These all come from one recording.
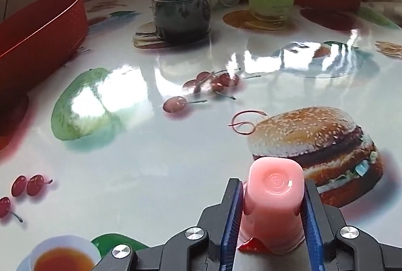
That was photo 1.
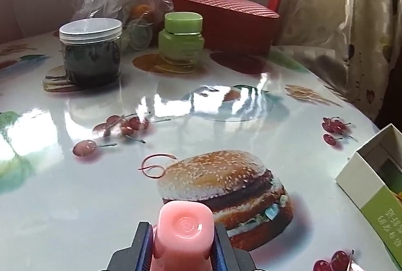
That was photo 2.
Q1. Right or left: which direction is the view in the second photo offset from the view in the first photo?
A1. Right

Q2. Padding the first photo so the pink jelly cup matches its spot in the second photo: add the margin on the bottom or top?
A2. Top

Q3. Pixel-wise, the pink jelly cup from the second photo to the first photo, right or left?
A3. Right

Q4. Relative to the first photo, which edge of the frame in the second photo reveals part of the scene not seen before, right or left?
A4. Right

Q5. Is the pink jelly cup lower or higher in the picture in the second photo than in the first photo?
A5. Lower

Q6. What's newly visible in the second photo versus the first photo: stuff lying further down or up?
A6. Up

